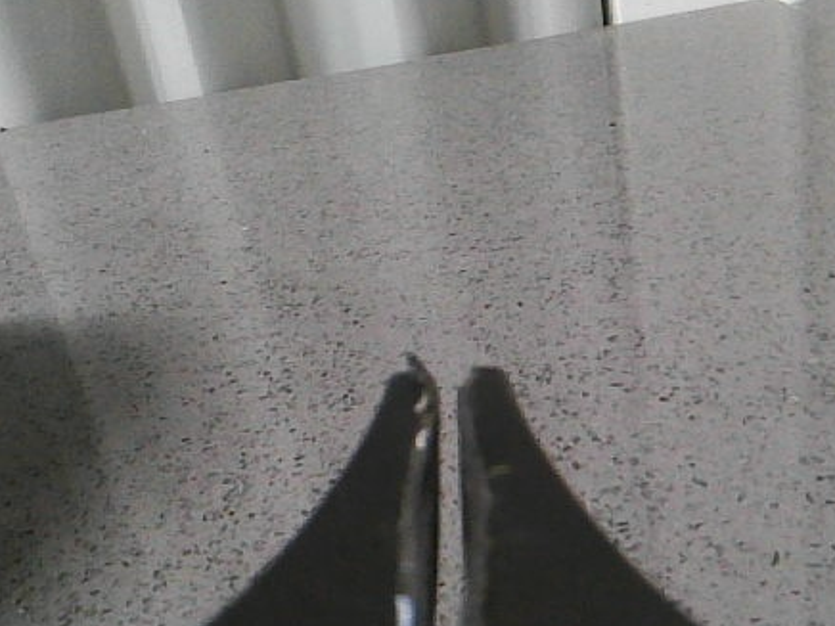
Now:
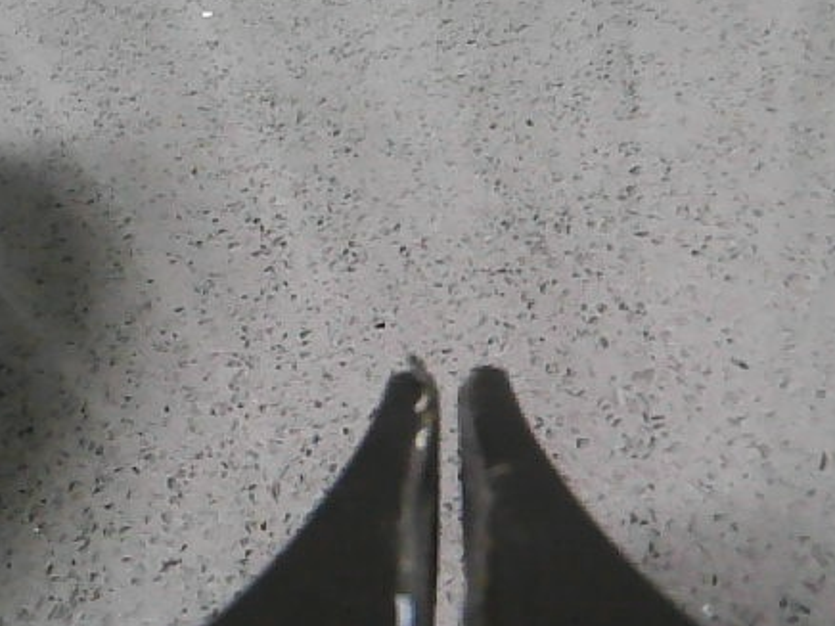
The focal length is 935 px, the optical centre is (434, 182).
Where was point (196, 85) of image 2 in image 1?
[227, 276]
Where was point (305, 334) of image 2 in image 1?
[299, 458]
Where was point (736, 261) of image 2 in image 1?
[700, 405]
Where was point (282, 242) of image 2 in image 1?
[287, 389]
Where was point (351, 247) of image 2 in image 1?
[350, 393]
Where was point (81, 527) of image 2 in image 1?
[64, 609]
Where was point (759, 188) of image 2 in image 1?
[722, 352]
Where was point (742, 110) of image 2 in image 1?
[708, 296]
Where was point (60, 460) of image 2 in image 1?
[55, 555]
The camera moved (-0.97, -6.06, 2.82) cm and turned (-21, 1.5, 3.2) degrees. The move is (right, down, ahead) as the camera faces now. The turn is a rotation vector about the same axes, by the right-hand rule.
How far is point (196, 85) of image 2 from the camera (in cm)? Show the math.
Match in image 1: (227, 276)
Lens distortion: small
Without the rotation = (227, 276) rotated by (21, -1.5, -3.2) degrees = (190, -61)
Parallax in y = -61 − 85 = -146 px
Pixels from centre = -61 − 182 = -243 px
Depth = (focal length × move down − pixels from centre × move ahead) / parallax = (935 × (-6.06) − (-243) × 2.82) / (-146) = (-5666.1 − (-685.26)) / (-146) = -4980.84 / (-146) = 34.1 cm
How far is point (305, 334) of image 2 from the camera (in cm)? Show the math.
Match in image 1: (299, 458)
Lens distortion: small
Without the rotation = (299, 458) rotated by (21, -1.5, -3.2) degrees = (285, 116)
Parallax in y = 116 − 334 = -218 px
Pixels from centre = 116 − 182 = -66 px
Depth = (focal length × move down − pixels from centre × move ahead) / parallax = (935 × (-6.06) − (-66) × 2.82) / (-218) = (-5666.1 − (-186.12)) / (-218) = -5479.98 / (-218) = 25.1 cm
